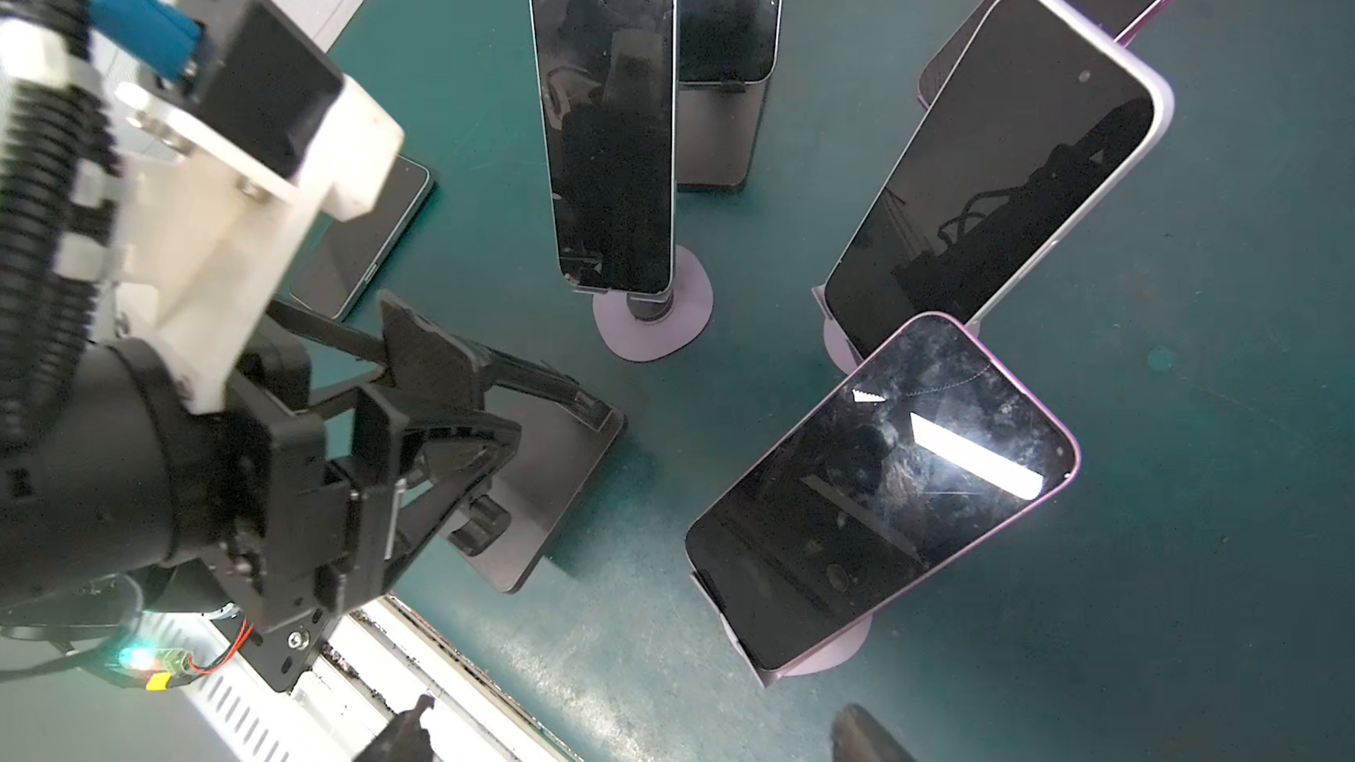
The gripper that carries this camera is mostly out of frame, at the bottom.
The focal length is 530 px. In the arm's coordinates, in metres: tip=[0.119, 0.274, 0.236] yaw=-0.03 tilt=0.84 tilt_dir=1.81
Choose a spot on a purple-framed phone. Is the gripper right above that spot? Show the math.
Purple-framed phone: pixel (1120, 20)
Where the gripper would land: (741, 666)
Error right in the picture ≈ 0.198 m
Error up in the picture ≈ 0.261 m
Picture right, in the arm's axes = (cos(yaw), sin(yaw)) = (cos(-0.03), sin(-0.03)) = (1.000, -0.030)
Picture up, in the arm's axes = (-sin(yaw), cos(yaw)) = (0.030, 1.000)
Move = error right × picture right + error up × picture up = 0.198 × (1.000, -0.030) + 0.261 × (0.030, 1.000) = (0.206, 0.255) m
New position = tip + move = (0.119, 0.274) + (0.206, 0.255) = (0.325, 0.529) m
Distance to move = √(0.206² + 0.255²) = 0.328 m
Lined up (within 0.02 m)? 0.328 ≥ 0.02, so no
